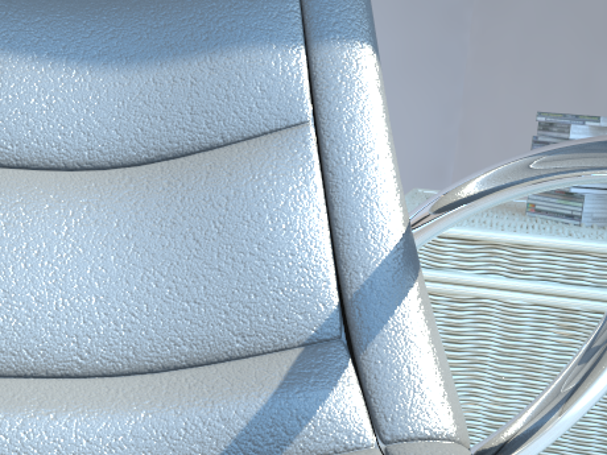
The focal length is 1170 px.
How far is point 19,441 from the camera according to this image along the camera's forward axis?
2.71ft

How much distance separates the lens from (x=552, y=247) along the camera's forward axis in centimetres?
169

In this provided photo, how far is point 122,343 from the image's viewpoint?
91cm

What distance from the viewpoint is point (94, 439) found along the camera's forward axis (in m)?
0.85

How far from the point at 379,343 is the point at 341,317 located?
0.04 meters

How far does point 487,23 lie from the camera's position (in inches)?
156

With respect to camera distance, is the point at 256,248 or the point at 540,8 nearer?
the point at 256,248

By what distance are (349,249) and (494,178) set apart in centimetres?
13

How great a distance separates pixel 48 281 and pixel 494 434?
1.22ft

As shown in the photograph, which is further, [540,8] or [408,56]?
[408,56]

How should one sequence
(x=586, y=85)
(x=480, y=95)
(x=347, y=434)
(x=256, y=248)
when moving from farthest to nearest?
(x=480, y=95) → (x=586, y=85) → (x=256, y=248) → (x=347, y=434)

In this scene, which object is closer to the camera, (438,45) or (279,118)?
(279,118)

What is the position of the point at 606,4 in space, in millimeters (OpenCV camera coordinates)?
(820, -604, 3363)

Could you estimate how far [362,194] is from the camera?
3.30ft

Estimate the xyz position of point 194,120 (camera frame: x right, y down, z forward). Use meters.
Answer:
(-0.10, -0.09, 1.02)

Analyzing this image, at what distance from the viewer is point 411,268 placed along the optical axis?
3.24 feet

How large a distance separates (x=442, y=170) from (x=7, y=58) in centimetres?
319

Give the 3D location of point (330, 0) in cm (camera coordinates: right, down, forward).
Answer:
(2, -21, 110)

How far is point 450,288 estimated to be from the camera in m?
1.71

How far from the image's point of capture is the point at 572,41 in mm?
3505

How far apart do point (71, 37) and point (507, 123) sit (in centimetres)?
290

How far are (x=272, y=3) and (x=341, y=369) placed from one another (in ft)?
1.19

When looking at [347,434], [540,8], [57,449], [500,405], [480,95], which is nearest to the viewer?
[57,449]
